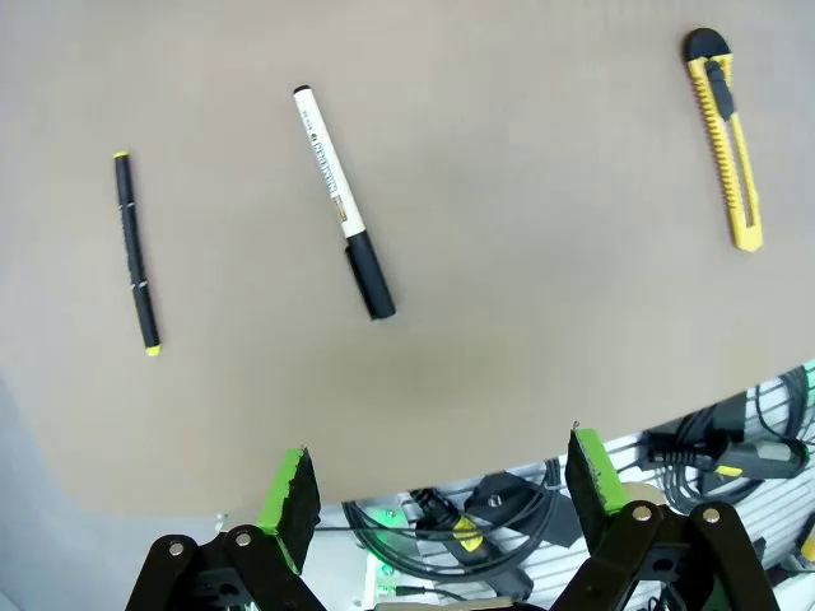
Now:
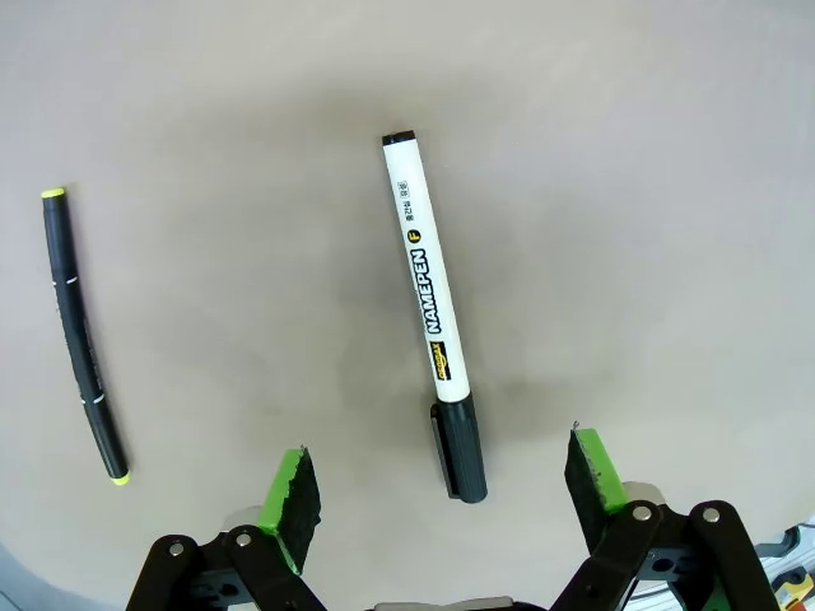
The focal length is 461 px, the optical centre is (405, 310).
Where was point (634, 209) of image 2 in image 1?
[450, 104]
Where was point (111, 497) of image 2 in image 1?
[146, 376]
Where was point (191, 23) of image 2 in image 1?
[195, 54]
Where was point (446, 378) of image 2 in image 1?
[348, 221]
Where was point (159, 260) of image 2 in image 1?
[184, 183]
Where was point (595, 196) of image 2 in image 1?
[422, 102]
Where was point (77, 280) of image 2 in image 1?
[134, 205]
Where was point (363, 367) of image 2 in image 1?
[303, 228]
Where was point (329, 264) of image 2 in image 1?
[277, 167]
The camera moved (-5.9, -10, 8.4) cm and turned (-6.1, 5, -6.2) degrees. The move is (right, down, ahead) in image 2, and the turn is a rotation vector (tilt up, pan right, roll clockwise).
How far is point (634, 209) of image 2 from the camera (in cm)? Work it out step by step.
Same point in image 1: (450, 104)
Lens distortion: too large to triangulate
Estimated depth ≈ 13.9 cm
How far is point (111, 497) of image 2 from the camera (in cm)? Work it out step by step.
Same point in image 1: (146, 376)
Lens distortion: too large to triangulate
Estimated depth ≈ 18.9 cm
